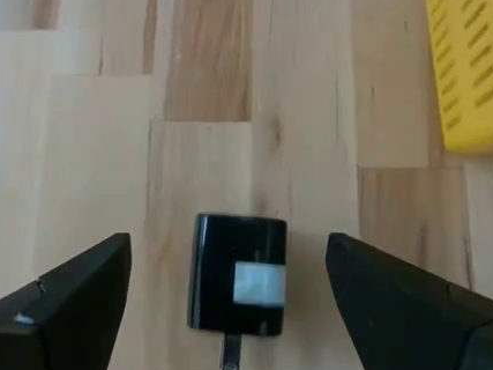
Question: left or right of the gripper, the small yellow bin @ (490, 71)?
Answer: Right

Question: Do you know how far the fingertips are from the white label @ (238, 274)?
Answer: 2.3cm

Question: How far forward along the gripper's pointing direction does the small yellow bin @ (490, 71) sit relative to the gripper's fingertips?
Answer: 2.3cm

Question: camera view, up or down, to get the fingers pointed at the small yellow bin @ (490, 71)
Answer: Up

